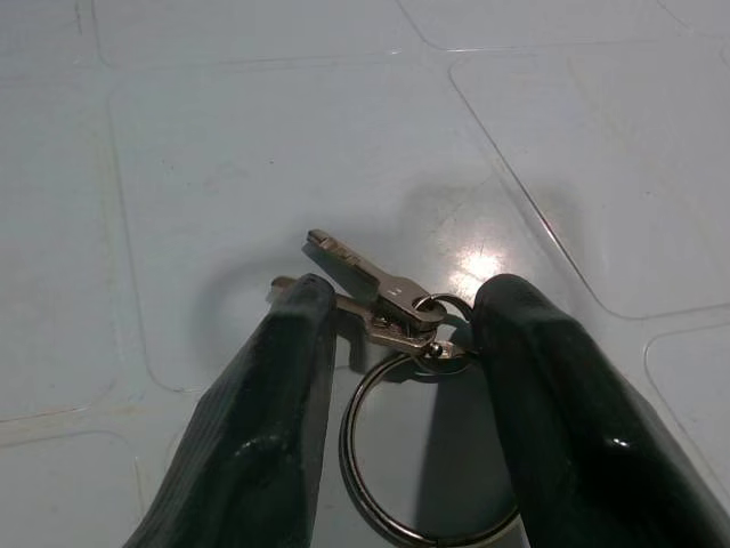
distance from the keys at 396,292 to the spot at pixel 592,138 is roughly 0.100 m
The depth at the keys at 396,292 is 0.113 m.
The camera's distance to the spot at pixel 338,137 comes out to 0.143 m.
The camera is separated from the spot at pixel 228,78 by 0.150 m.
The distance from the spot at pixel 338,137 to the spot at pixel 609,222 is 0.086 m.
